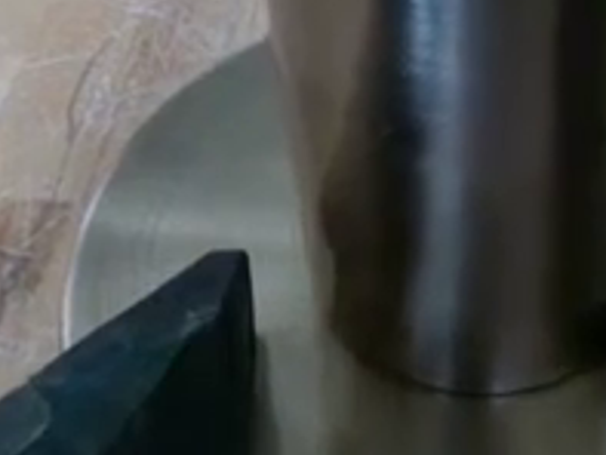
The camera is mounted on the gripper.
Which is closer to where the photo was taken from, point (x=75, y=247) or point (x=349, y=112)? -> point (x=349, y=112)
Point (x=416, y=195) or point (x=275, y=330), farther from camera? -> point (x=275, y=330)
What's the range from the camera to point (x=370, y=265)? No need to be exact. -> 9 centimetres
